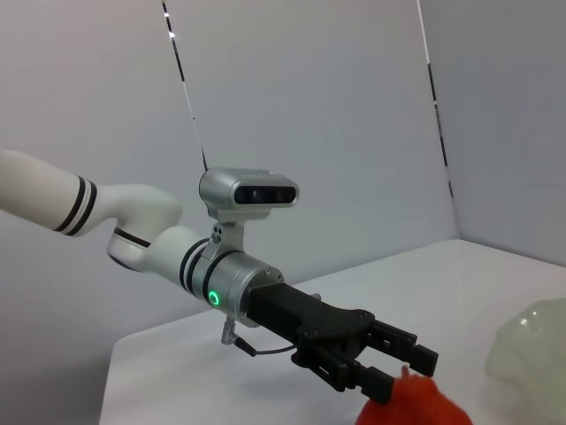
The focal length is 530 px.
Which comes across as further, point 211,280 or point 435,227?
point 435,227

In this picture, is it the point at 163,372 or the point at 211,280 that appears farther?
the point at 163,372

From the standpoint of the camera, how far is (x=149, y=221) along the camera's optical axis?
0.550m

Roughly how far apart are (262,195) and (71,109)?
0.457 metres

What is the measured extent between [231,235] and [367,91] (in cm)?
48.8

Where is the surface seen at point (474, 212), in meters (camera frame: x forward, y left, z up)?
(0.889, -0.306, 0.003)

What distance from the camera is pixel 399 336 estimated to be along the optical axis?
405 mm

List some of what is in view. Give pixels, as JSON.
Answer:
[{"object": "orange", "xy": [411, 408]}]

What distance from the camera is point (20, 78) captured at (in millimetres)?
766

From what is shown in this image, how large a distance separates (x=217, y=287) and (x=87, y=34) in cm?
50.1

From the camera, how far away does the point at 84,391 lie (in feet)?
2.807

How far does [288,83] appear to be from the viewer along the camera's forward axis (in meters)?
0.853

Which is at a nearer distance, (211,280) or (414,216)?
(211,280)

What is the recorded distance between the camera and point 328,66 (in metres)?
0.862

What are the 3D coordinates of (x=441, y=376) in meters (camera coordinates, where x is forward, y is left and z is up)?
(0.506, -0.143, -0.153)

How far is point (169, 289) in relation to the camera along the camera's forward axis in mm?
859

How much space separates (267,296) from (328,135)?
1.606 ft

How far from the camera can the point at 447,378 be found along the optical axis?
1.641ft
